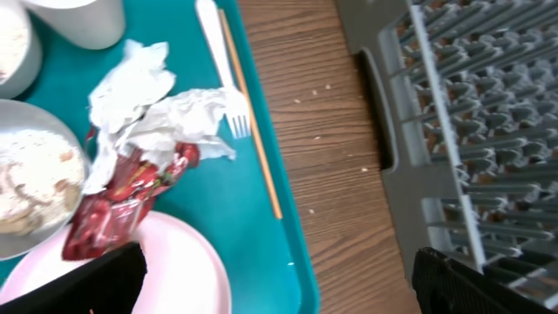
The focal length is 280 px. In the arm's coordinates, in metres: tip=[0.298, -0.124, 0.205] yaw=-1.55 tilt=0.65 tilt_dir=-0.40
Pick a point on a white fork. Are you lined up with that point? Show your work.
White fork: pixel (237, 113)
Spot straight below the gripper: (219, 213)
Offset right in the image: about 0.015 m
Offset up in the image: about 0.106 m
Image right, in the arm's axes = (cos(yaw), sin(yaw)) = (cos(-1.55), sin(-1.55)) = (0.021, -1.000)
Image up, in the arm's axes = (-sin(yaw), cos(yaw)) = (1.000, 0.021)
Move = offset right * image right + offset up * image up = 0.015 * (0.021, -1.000) + 0.106 * (1.000, 0.021) = (0.106, -0.013) m
Goal = tip + move = (0.298, -0.124) + (0.106, -0.013) = (0.404, -0.137) m
Distance to move = sqrt(0.106^2 + (-0.013)^2) = 0.107 m
Lined up (within 0.02 m)? 0.107 >= 0.02, so no
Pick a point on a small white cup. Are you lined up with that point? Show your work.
Small white cup: pixel (88, 21)
Spot straight below the gripper: (219, 213)
Offset right in the image: about -0.112 m
Offset up in the image: about 0.154 m
Image right, in the arm's axes = (cos(yaw), sin(yaw)) = (cos(-1.55), sin(-1.55)) = (0.021, -1.000)
Image up, in the arm's axes = (-sin(yaw), cos(yaw)) = (1.000, 0.021)
Move = offset right * image right + offset up * image up = -0.112 * (0.021, -1.000) + 0.154 * (1.000, 0.021) = (0.152, 0.115) m
Goal = tip + move = (0.298, -0.124) + (0.152, 0.115) = (0.450, -0.009) m
Distance to move = sqrt(0.152^2 + 0.115^2) = 0.191 m
Lined up (within 0.02 m)? 0.191 >= 0.02, so no
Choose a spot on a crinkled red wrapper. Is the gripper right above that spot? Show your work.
Crinkled red wrapper: pixel (113, 210)
Spot straight below the gripper: (219, 213)
Offset right in the image: about -0.086 m
Offset up in the image: about 0.007 m
Image right, in the arm's axes = (cos(yaw), sin(yaw)) = (cos(-1.55), sin(-1.55)) = (0.021, -1.000)
Image up, in the arm's axes = (-sin(yaw), cos(yaw)) = (1.000, 0.021)
Move = offset right * image right + offset up * image up = -0.086 * (0.021, -1.000) + 0.007 * (1.000, 0.021) = (0.005, 0.086) m
Goal = tip + move = (0.298, -0.124) + (0.005, 0.086) = (0.303, -0.038) m
Distance to move = sqrt(0.005^2 + 0.086^2) = 0.086 m
Lined up (within 0.02 m)? 0.086 >= 0.02, so no
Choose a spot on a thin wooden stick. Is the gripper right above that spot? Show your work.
Thin wooden stick: pixel (239, 72)
Spot straight below the gripper: (219, 213)
Offset right in the image: about 0.016 m
Offset up in the image: about 0.153 m
Image right, in the arm's axes = (cos(yaw), sin(yaw)) = (cos(-1.55), sin(-1.55)) = (0.021, -1.000)
Image up, in the arm's axes = (-sin(yaw), cos(yaw)) = (1.000, 0.021)
Move = offset right * image right + offset up * image up = 0.016 * (0.021, -1.000) + 0.153 * (1.000, 0.021) = (0.153, -0.013) m
Goal = tip + move = (0.298, -0.124) + (0.153, -0.013) = (0.451, -0.137) m
Distance to move = sqrt(0.153^2 + (-0.013)^2) = 0.154 m
Lined up (within 0.02 m)? 0.154 >= 0.02, so no
